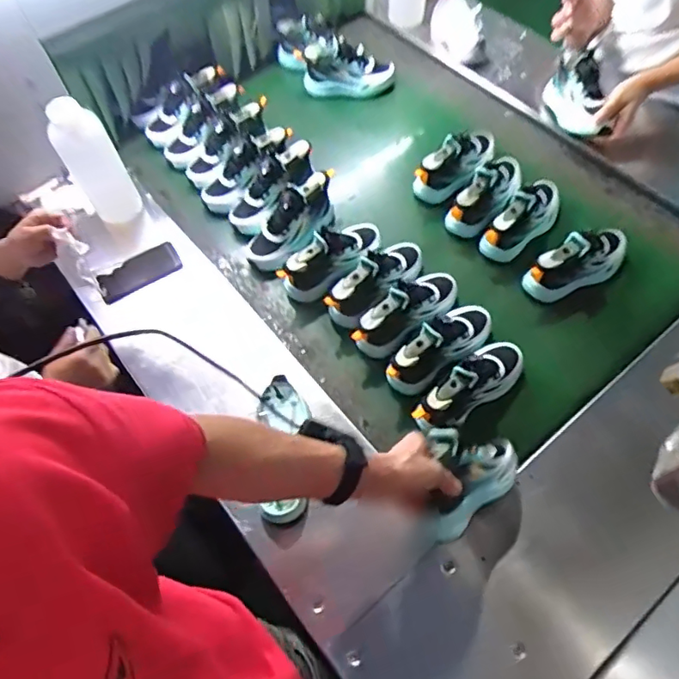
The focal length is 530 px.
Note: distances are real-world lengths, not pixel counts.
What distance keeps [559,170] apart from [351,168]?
1.672 ft

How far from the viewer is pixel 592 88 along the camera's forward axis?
1096 millimetres

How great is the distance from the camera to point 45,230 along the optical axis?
81.7cm

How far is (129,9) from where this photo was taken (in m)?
1.079

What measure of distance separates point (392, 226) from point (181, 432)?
1.172m

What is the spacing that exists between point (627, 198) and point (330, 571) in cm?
93.5

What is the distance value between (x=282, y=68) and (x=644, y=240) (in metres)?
0.965

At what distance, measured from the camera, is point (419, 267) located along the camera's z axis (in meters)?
1.009

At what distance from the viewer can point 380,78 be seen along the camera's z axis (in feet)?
4.163

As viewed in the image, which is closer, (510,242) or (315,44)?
(510,242)

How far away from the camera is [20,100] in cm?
104.7

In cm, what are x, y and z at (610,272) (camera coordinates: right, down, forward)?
(51.1, -12.7, 100.0)

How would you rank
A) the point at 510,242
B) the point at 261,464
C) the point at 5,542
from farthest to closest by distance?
the point at 510,242 → the point at 261,464 → the point at 5,542

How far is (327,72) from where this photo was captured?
126.8 centimetres

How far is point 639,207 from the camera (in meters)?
1.075

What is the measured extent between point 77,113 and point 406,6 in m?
0.878

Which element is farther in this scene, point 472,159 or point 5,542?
point 472,159

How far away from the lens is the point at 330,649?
27.95 inches

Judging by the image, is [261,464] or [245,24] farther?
[245,24]

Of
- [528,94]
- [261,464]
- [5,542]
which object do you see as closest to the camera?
[5,542]

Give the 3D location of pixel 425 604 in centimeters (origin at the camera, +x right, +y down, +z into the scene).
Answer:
(11.8, 36.7, 73.5)

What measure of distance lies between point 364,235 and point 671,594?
0.758 m

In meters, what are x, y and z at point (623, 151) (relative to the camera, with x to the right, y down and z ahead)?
(0.614, -0.406, 1.147)
